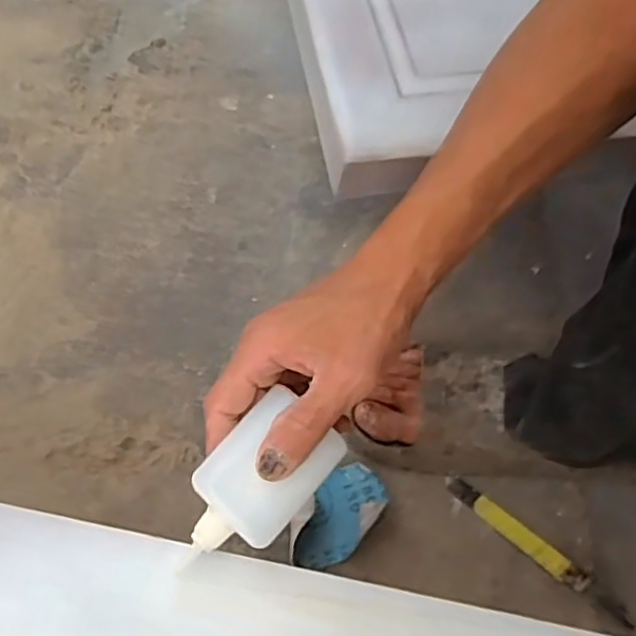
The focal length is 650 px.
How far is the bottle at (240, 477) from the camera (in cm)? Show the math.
Edge pixels: (285, 386), (194, 557)
True span: about 9.9 cm
Apparent span = sqrt((285 - 194)^2 + (557 - 386)^2) = 194 px
Distance from the camera = focal length * true span / apparent span = 650 * 9.9 / 194 = 33.2 cm
